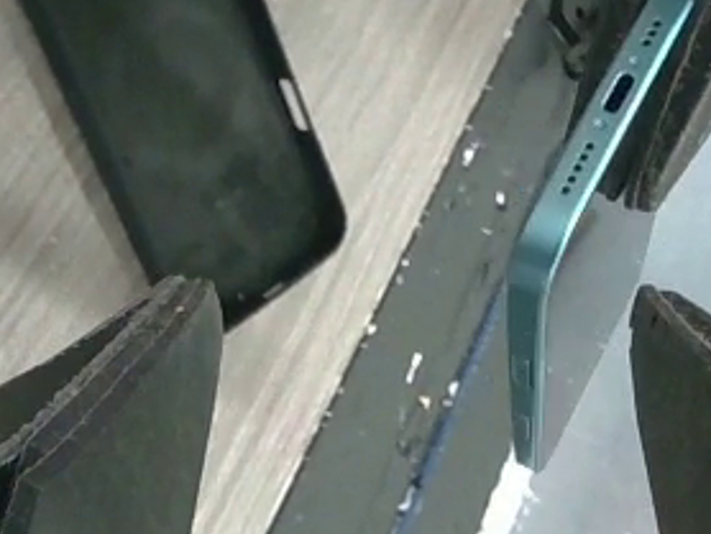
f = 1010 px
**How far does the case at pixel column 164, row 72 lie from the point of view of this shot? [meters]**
approximately 0.316 m

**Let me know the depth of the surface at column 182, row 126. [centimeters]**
approximately 32.2 cm

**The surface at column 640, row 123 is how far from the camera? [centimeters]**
approximately 17.7 cm

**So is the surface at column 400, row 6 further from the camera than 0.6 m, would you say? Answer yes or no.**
no

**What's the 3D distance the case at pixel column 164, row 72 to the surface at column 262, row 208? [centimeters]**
approximately 5.8 cm

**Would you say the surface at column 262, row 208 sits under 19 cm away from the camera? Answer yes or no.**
no

